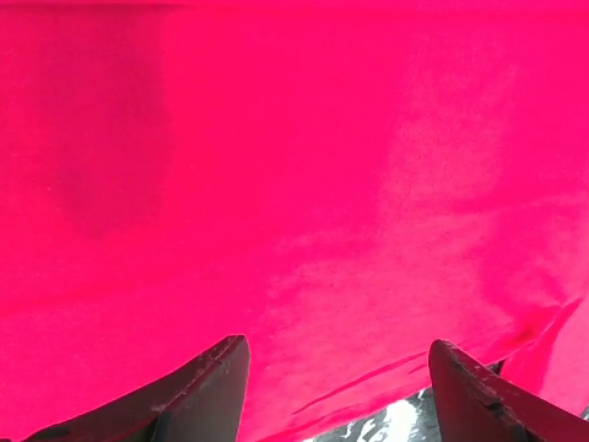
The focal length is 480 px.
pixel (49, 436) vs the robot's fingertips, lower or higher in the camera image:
lower
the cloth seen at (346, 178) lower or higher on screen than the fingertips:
higher
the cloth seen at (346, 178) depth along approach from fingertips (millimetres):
96
